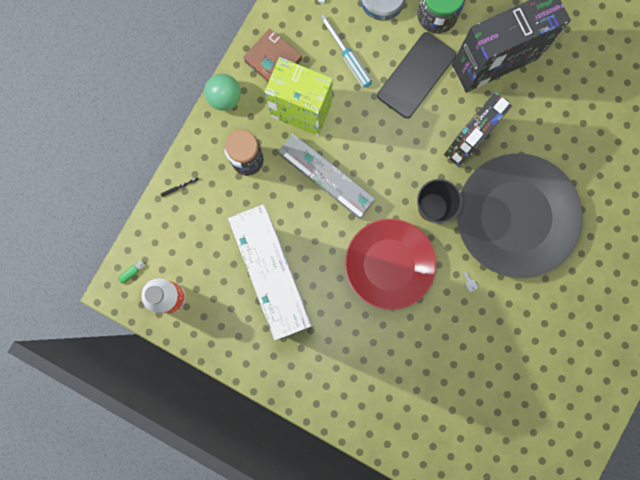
camera to the point at column 362, row 86 longer than camera to the box located at column 270, row 272? yep
What's the camera's distance to the bottle located at column 163, row 296? Use feet. No need to be exact. 4
Can you tell me whether the plate located at column 390, row 264 or the point at column 253, row 253 is closer to the camera? point at column 253, row 253
Guess how far the point at column 557, row 17 is from the lens. Use feet. No need to be exact. 4
